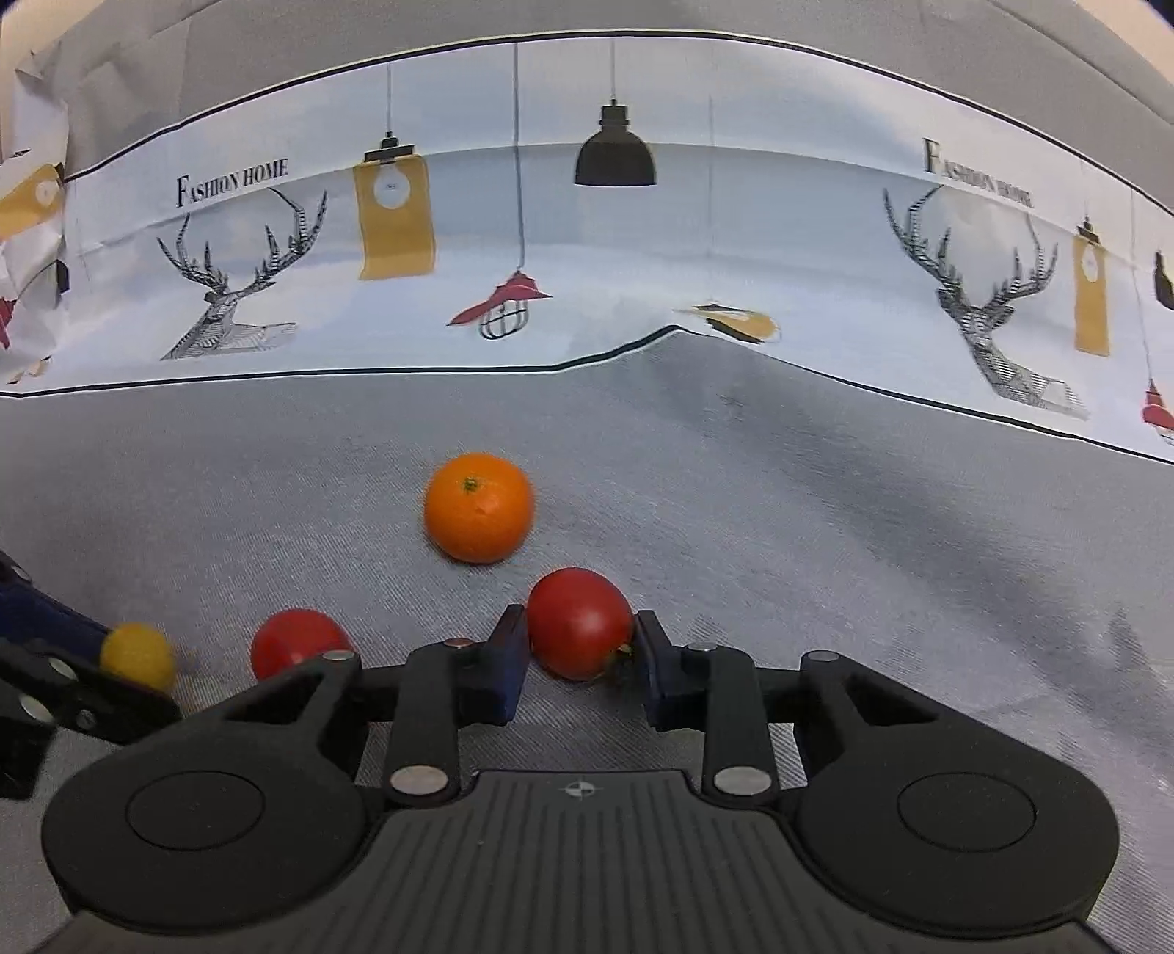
Q: Seen from the camera, does reaching the big red tomato at pixel (577, 617) from its left put the hand between the yellow-green fruit at pixel (136, 650) and the big red tomato at pixel (577, 617)?
A: yes
Q: If an object sitting exactly at the photo's centre swapped places with the yellow-green fruit at pixel (136, 650), which way would that object move, left or right?
A: left
